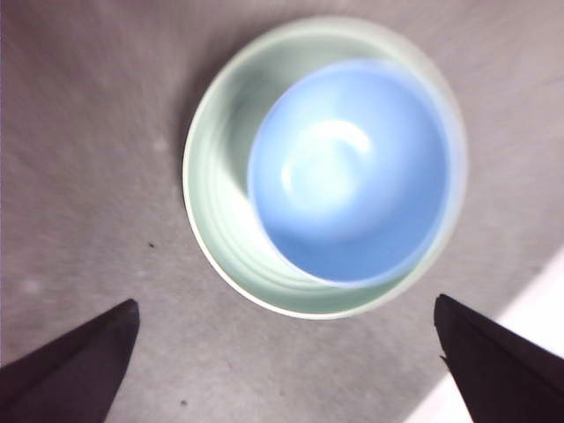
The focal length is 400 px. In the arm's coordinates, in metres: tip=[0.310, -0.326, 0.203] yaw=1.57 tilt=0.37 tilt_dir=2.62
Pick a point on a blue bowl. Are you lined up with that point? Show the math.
Blue bowl: at (348, 172)
Spot straight below the gripper: (246, 243)
Error right in the image ~ 0.077 m
Error up in the image ~ 0.053 m
Image right, in the arm's axes = (cos(yaw), sin(yaw)) = (cos(1.57), sin(1.57)) = (0.001, 1.000)
Image up, in the arm's axes = (-sin(yaw), cos(yaw)) = (-1.000, 0.001)
Move = error right * image right + error up * image up = 0.077 * (0.001, 1.000) + 0.053 * (-1.000, 0.001) = (-0.053, 0.077) m
Goal = tip + move = (0.310, -0.326) + (-0.053, 0.077) = (0.257, -0.249) m
Length of the move = sqrt((-0.053)**2 + 0.077**2) = 0.093 m
Lined up (within 0.02 m)? 0.093 >= 0.02, so no
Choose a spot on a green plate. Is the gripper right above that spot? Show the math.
Green plate: at (215, 202)
Spot straight below the gripper: (246, 243)
Error right in the image ~ -0.022 m
Error up in the image ~ 0.031 m
Image right, in the arm's axes = (cos(yaw), sin(yaw)) = (cos(1.57), sin(1.57)) = (0.001, 1.000)
Image up, in the arm's axes = (-sin(yaw), cos(yaw)) = (-1.000, 0.001)
Move = error right * image right + error up * image up = -0.022 * (0.001, 1.000) + 0.031 * (-1.000, 0.001) = (-0.031, -0.022) m
Goal = tip + move = (0.310, -0.326) + (-0.031, -0.022) = (0.279, -0.348) m
Length of the move = sqrt((-0.031)**2 + (-0.022)**2) = 0.038 m
Lined up (within 0.02 m)? 0.038 >= 0.02, so no
